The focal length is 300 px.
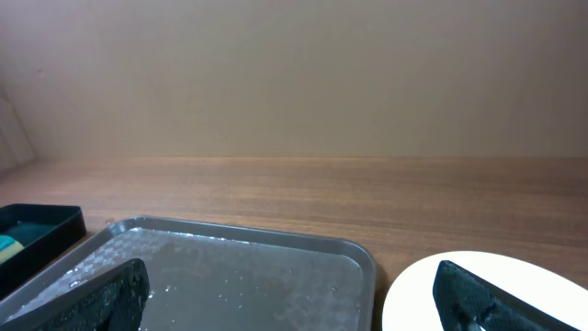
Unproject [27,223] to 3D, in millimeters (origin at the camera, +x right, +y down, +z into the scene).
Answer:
(-454, 102, 507)

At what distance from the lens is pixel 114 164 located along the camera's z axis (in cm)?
75.0

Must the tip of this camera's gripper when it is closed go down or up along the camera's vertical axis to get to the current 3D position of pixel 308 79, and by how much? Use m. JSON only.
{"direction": "up", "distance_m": 0.198}

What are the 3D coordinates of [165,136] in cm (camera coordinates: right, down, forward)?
(-30.4, -6.7, 72.2)

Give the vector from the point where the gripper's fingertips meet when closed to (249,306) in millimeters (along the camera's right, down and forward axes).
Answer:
(-44, 114, 215)

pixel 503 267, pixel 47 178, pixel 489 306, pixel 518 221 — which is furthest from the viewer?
pixel 47 178

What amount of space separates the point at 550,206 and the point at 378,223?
0.784 ft

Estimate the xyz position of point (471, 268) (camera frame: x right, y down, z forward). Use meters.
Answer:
(0.175, 0.100, 0.287)

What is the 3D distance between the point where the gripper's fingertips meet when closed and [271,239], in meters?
0.308

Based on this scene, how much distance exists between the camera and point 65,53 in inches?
27.11

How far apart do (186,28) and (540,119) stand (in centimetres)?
67.1

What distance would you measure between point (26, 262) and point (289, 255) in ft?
1.133

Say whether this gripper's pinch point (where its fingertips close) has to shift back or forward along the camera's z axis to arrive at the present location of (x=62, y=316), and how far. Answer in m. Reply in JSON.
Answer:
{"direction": "back", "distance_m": 0.034}

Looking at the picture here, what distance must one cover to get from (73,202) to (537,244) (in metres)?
0.749

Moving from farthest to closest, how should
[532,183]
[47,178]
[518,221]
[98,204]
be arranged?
[47,178] > [98,204] > [532,183] > [518,221]

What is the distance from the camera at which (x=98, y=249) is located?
42.9cm

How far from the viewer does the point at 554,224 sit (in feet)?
1.223

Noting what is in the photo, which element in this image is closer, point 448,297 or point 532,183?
point 448,297

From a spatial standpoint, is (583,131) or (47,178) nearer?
(583,131)

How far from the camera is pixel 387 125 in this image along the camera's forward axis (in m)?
0.575

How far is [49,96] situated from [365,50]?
0.790 m

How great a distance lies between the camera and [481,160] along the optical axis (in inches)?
21.60

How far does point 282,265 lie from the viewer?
359 mm

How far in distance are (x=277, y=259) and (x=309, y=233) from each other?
65mm

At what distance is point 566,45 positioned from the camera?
1.488 feet

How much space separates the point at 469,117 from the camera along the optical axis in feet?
1.746

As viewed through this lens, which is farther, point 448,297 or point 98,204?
point 98,204
